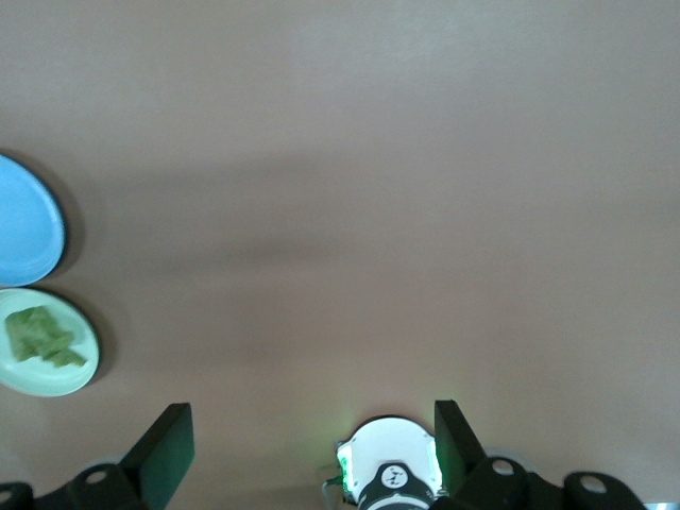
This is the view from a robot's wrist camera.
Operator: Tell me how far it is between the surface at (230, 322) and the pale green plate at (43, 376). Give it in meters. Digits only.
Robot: 0.334
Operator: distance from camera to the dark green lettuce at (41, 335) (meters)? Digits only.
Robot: 0.629
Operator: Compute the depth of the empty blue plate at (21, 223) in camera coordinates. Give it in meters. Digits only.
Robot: 0.585
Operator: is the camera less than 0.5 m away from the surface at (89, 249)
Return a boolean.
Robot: False
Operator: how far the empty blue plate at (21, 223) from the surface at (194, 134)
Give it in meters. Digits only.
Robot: 0.292
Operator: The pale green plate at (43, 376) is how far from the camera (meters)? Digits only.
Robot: 0.675
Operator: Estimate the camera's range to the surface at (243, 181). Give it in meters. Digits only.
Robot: 0.565
